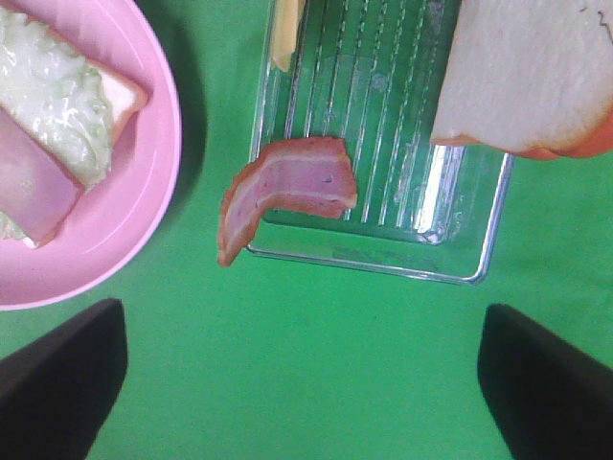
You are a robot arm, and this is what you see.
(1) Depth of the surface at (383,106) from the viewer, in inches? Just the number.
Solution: 11.0
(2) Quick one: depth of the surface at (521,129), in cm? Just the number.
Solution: 20.2
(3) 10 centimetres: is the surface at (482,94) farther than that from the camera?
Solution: yes
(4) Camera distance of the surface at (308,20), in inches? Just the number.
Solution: 10.6
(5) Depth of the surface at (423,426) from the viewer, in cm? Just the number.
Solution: 31.5
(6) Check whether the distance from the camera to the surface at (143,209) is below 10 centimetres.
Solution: no
